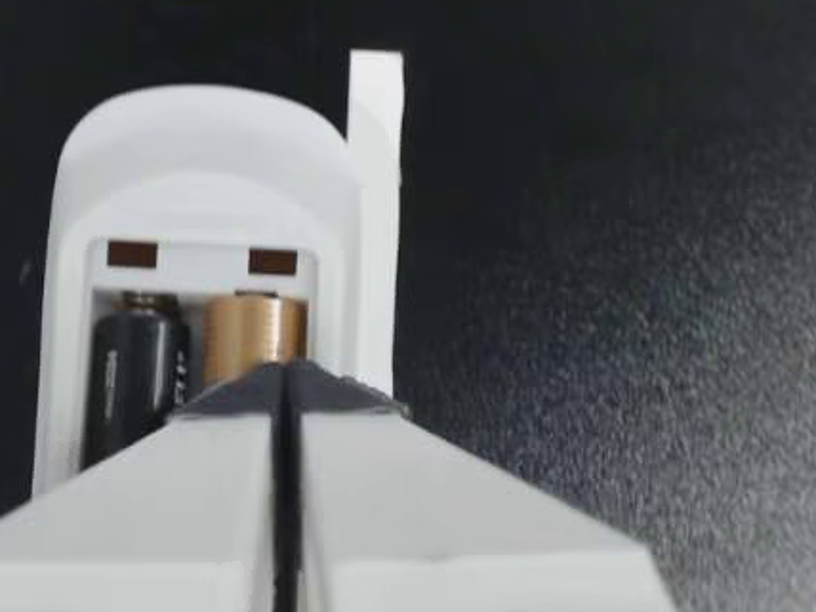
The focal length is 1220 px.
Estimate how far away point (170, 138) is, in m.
0.183
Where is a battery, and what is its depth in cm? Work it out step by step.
Location: (142, 342)
Opposite edges: (90, 378), (185, 386)
Apparent size = sqrt((185 - 90)^2 + (386 - 378)^2) = 95 px
Actual size ≈ 1.4 cm
Distance from the camera = focal length * actual size / apparent size = 1220 * 1.4 / 95 = 18.0 cm
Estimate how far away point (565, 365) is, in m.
0.197
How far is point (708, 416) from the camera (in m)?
0.197
